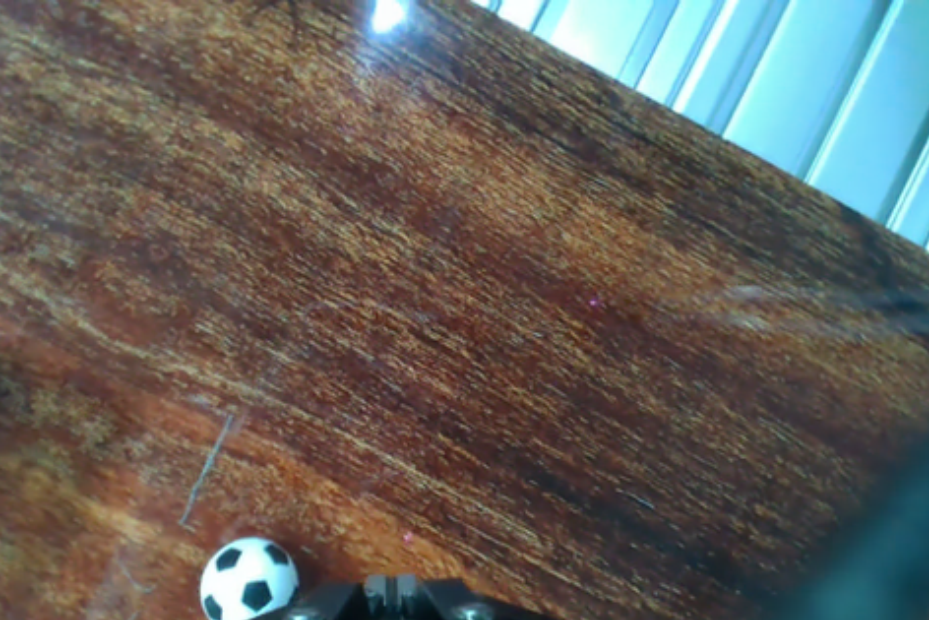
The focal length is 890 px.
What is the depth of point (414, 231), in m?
0.347
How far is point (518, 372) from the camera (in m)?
0.351
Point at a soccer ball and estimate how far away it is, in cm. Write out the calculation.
Position in the image: (248, 587)
Edges: (200, 596), (292, 561)
Apparent size = √((292 - 200)² + (596 - 561)²) = 98 px
Real size ≈ 3.4 cm
Depth = focal length · real size / apparent size = 890 · 3.4 / 98 = 30.9 cm
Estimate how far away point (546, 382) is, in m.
0.351
